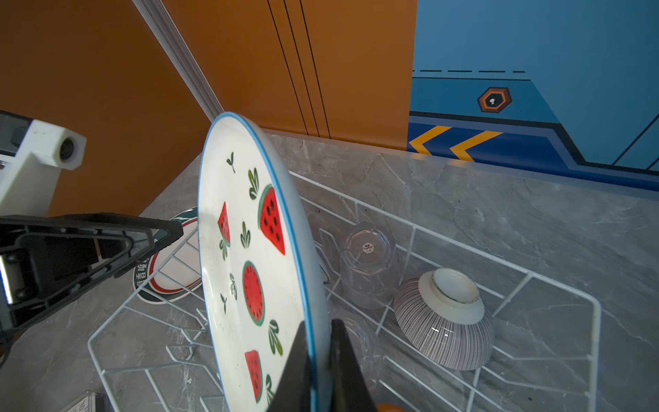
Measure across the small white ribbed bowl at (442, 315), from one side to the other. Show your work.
Actual size ≈ 8.9 cm
Opposite edges: (409, 340), (483, 303)
Size in the image = sqrt((483 - 409)^2 + (340 - 303)^2) = 83 px
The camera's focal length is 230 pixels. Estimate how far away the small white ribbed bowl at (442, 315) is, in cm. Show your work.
Depth = focal length * actual size / size in the image = 230 * 8.9 / 83 = 24.7 cm
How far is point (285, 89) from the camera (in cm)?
58.4
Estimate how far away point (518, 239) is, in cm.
35.5
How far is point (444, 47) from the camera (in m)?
0.366
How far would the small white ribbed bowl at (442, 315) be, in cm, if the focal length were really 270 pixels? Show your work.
Depth = focal length * actual size / size in the image = 270 * 8.9 / 83 = 29.0 cm
